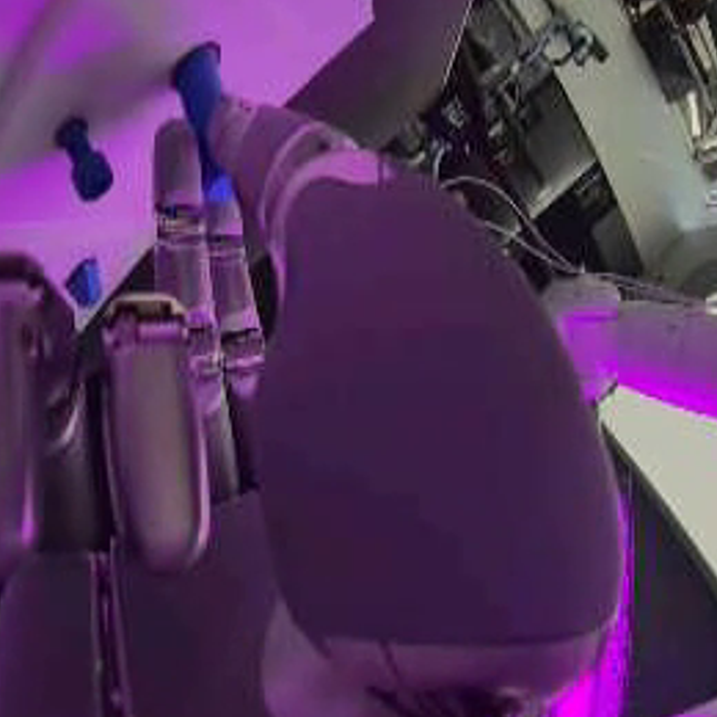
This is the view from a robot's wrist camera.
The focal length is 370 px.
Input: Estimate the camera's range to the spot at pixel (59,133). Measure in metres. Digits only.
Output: 0.082
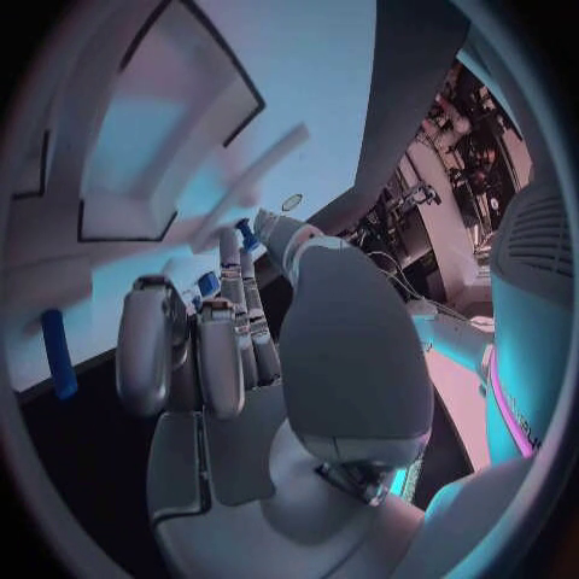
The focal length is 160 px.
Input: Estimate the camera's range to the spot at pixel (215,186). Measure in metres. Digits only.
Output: 0.082
